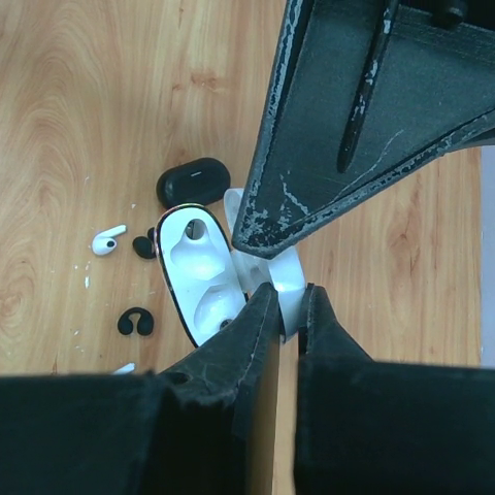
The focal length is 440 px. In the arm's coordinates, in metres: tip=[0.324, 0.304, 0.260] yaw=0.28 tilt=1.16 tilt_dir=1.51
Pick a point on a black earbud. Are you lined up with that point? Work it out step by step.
Black earbud: pixel (144, 322)
Spot straight below the gripper: (108, 311)
Error right in the picture ≈ 0.024 m
Error up in the picture ≈ -0.009 m
Picture right, in the arm's axes = (cos(yaw), sin(yaw)) = (cos(0.28), sin(0.28)) = (0.961, 0.276)
Picture up, in the arm's axes = (-sin(yaw), cos(yaw)) = (-0.276, 0.961)
Move = error right · picture right + error up · picture up = 0.024 · (0.961, 0.276) + (-0.009) · (-0.276, 0.961) = (0.026, -0.002) m
Goal = tip + move = (0.324, 0.304) + (0.026, -0.002) = (0.350, 0.302) m
Distance to move = √(0.026² + (-0.002)²) = 0.026 m
Lined up (within 0.02 m)? 0.026 ≥ 0.02, so no
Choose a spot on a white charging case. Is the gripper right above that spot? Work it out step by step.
White charging case: pixel (215, 273)
Spot straight below the gripper: (108, 311)
Error right in the picture ≈ -0.021 m (as if seen from straight overhead; perspective puts the point's pixel right of the landing spot)
Error up in the picture ≈ 0.008 m
Picture right, in the arm's axes = (cos(yaw), sin(yaw)) = (cos(0.28), sin(0.28)) = (0.961, 0.276)
Picture up, in the arm's axes = (-sin(yaw), cos(yaw)) = (-0.276, 0.961)
Move = error right · picture right + error up · picture up = -0.021 · (0.961, 0.276) + 0.008 · (-0.276, 0.961) = (-0.022, 0.002) m
Goal = tip + move = (0.324, 0.304) + (-0.022, 0.002) = (0.302, 0.306) m
Distance to move = √((-0.022)² + 0.002²) = 0.022 m
Lined up (within 0.02 m)? 0.022 ≥ 0.02, so no
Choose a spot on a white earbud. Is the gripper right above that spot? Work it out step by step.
White earbud: pixel (102, 242)
Spot straight below the gripper: (108, 311)
Error right in the picture ≈ -0.009 m
Error up in the picture ≈ 0.052 m
Picture right, in the arm's axes = (cos(yaw), sin(yaw)) = (cos(0.28), sin(0.28)) = (0.961, 0.276)
Picture up, in the arm's axes = (-sin(yaw), cos(yaw)) = (-0.276, 0.961)
Move = error right · picture right + error up · picture up = -0.009 · (0.961, 0.276) + 0.052 · (-0.276, 0.961) = (-0.023, 0.047) m
Goal = tip + move = (0.324, 0.304) + (-0.023, 0.047) = (0.301, 0.351) m
Distance to move = √((-0.023)² + 0.047²) = 0.052 m
Lined up (within 0.02 m)? 0.052 ≥ 0.02, so no
